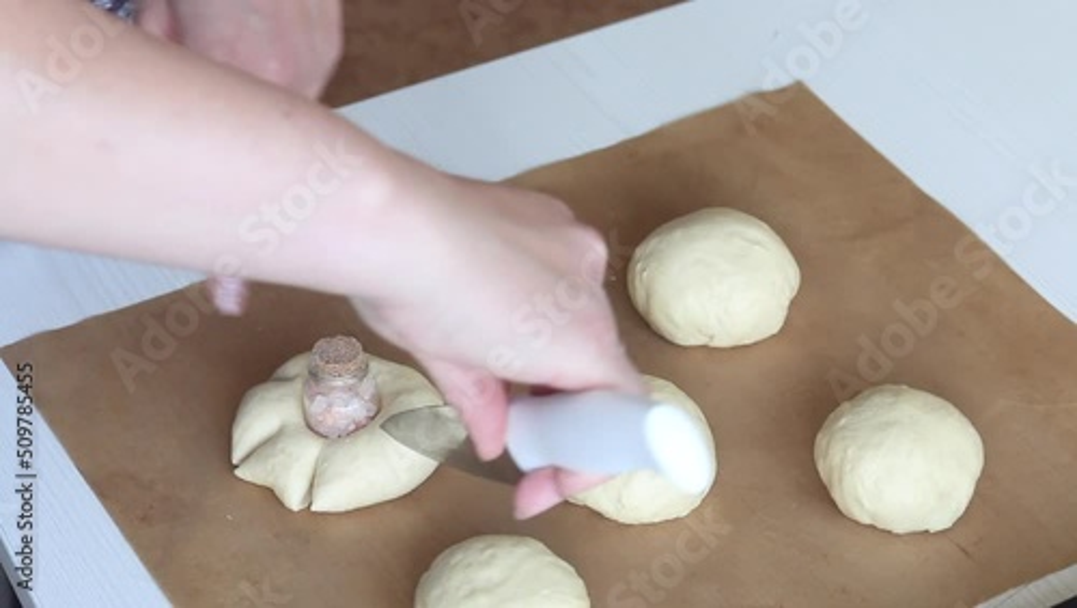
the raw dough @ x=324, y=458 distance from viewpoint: 0.78 meters
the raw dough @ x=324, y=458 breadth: 0.07 meters
